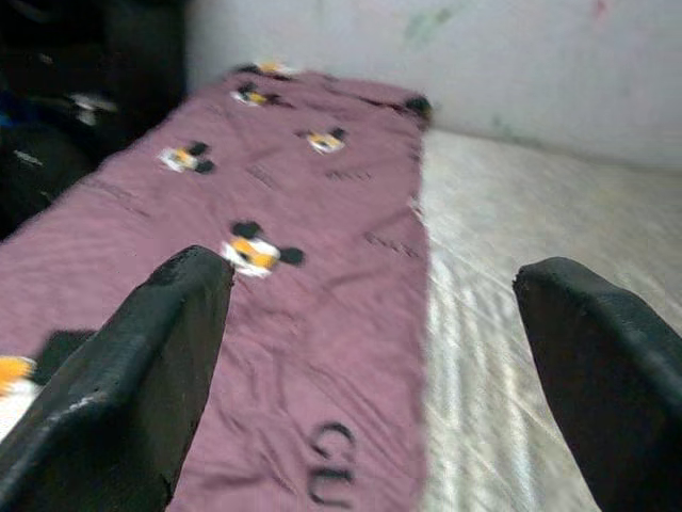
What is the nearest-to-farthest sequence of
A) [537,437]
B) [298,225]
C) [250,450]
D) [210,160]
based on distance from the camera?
[250,450] < [537,437] < [298,225] < [210,160]

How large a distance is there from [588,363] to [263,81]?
129.9 cm

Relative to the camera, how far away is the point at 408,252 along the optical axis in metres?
0.744

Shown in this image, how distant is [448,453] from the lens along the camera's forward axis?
0.480m

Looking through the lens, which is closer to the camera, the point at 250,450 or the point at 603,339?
the point at 603,339

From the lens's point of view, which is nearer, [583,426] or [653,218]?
[583,426]

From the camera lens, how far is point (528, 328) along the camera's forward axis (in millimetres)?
100

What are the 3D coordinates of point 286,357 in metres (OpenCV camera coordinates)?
(-0.068, 0.127, 0.526)

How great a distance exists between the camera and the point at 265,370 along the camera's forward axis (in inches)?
19.86

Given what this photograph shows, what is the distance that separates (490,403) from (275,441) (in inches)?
10.68

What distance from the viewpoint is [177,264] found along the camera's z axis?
0.086 metres

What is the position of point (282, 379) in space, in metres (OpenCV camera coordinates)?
(-0.068, 0.144, 0.499)

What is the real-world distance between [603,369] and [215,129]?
1.047m

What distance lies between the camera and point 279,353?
0.531 m

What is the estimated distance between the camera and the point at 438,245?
81.5 cm

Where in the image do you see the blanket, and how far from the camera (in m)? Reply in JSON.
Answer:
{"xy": [331, 469], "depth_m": 0.417}

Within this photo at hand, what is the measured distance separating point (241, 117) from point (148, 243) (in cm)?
52.7

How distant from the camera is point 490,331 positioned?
649 mm
